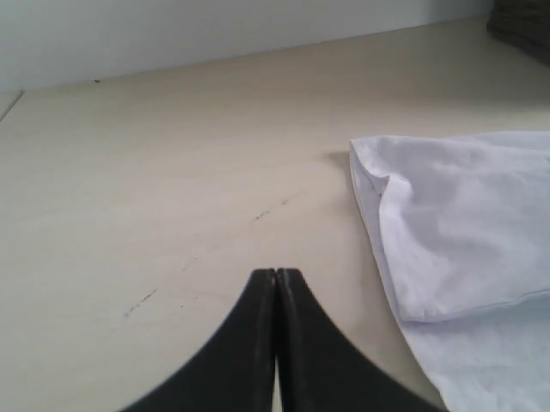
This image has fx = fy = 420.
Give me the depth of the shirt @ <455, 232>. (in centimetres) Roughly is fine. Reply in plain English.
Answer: From the viewpoint of this photo, the shirt @ <455, 232> is 32 cm away.
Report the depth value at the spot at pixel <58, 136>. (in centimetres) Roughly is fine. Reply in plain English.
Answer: The distance from the camera to the spot at pixel <58, 136> is 53 cm.
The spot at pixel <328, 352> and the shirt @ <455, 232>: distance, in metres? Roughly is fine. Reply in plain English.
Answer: A string stretched from the spot at pixel <328, 352> to the shirt @ <455, 232> would measure 0.28 m.
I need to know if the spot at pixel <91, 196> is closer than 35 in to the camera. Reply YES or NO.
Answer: YES
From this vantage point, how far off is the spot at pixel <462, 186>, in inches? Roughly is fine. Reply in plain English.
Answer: The spot at pixel <462, 186> appears at a camera distance of 14 in.
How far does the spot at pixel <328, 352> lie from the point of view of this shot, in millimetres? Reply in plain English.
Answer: The depth of the spot at pixel <328, 352> is 76 mm.
